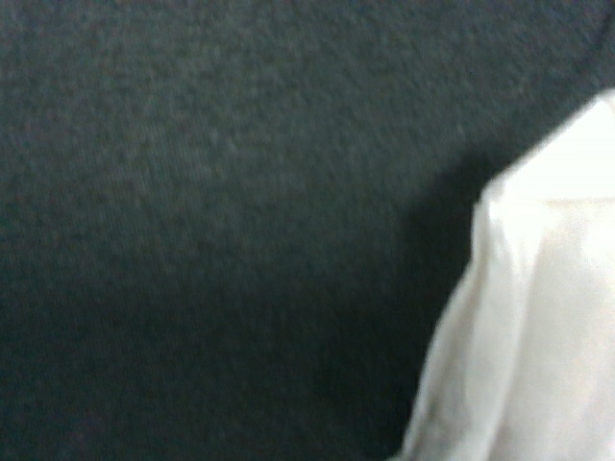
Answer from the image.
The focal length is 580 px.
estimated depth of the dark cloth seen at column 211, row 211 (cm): 8.4
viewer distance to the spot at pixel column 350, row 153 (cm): 8.4
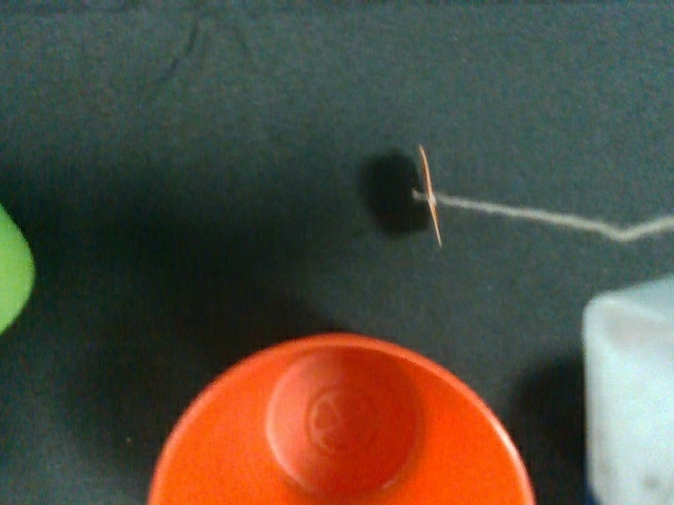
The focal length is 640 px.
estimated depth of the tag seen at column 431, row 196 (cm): 21.2
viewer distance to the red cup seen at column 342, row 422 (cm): 21.1
